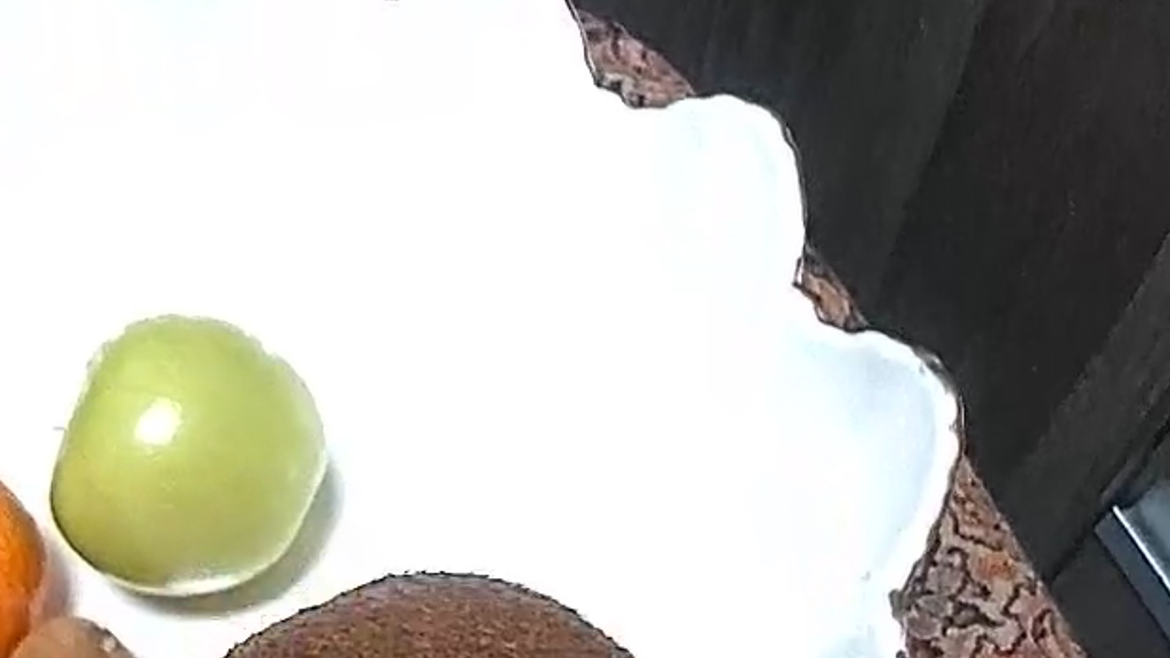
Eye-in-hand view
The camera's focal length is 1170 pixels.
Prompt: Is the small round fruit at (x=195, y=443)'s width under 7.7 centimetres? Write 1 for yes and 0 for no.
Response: 1

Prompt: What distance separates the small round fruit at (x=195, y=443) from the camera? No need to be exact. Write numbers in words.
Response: eighteen centimetres

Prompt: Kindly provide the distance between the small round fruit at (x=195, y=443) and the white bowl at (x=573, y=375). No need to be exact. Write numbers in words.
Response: seven centimetres

